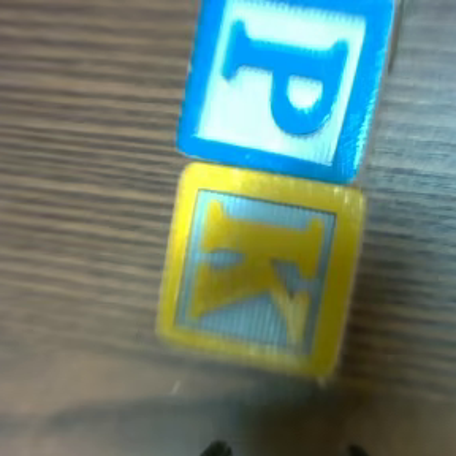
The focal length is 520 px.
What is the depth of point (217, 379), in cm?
11.5
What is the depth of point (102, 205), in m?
0.117
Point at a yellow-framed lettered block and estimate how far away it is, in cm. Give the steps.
Location: (266, 228)
Edge pixels: (243, 361), (277, 174)
Apparent span = √((277 − 243)² + (361 − 174)²) = 190 px
Physical span ≈ 3.0 cm
Depth = focal length × physical span / apparent span = 520 × 3.0 / 190 = 8.2 cm
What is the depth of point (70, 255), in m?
0.119
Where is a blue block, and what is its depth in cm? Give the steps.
Location: (292, 54)
Edge pixels: (192, 61), (378, 94)
Apparent span = √((378 − 192)² + (94 − 61)²) = 189 px
Physical span ≈ 3.0 cm
Depth = focal length × physical span / apparent span = 520 × 3.0 / 189 = 8.3 cm
